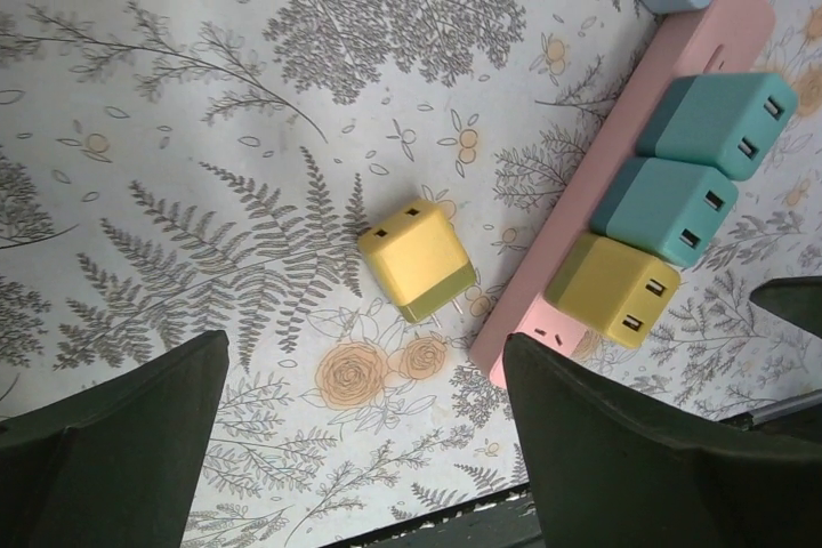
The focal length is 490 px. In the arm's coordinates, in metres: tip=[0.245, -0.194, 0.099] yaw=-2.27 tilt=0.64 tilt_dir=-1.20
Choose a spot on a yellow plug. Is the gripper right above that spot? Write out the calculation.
Yellow plug: at (412, 250)
Going straight down, the gripper lands at: (302, 260)
Offset right in the picture ≈ 0.045 m
Offset up in the picture ≈ 0.007 m
Picture right, in the arm's axes = (cos(yaw), sin(yaw)) = (cos(-2.27), sin(-2.27)) = (-0.644, -0.765)
Picture up, in the arm's axes = (-sin(yaw), cos(yaw)) = (0.765, -0.644)
Move = offset right × picture right + offset up × picture up = 0.045 × (-0.644, -0.765) + 0.007 × (0.765, -0.644) = (-0.024, -0.039) m
Target = tip + move = (0.245, -0.194) + (-0.024, -0.039) = (0.221, -0.233) m
Length of the move = √((-0.024)² + (-0.039)²) = 0.046 m
Lined up (within 0.02 m)? 0.046 ≥ 0.02, so no
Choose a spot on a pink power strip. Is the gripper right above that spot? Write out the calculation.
Pink power strip: at (708, 40)
Going straight down, the gripper lands at: (302, 260)
Offset right in the picture ≈ 0.194 m
Offset up in the picture ≈ 0.100 m
Picture right, in the arm's axes = (cos(yaw), sin(yaw)) = (cos(-2.27), sin(-2.27)) = (-0.644, -0.765)
Picture up, in the arm's axes = (-sin(yaw), cos(yaw)) = (0.765, -0.644)
Move = offset right × picture right + offset up × picture up = 0.194 × (-0.644, -0.765) + 0.100 × (0.765, -0.644) = (-0.048, -0.213) m
Target = tip + move = (0.245, -0.194) + (-0.048, -0.213) = (0.197, -0.407) m
Length of the move = √((-0.048)² + (-0.213)²) = 0.218 m
Lined up (within 0.02 m)? 0.218 ≥ 0.02, so no
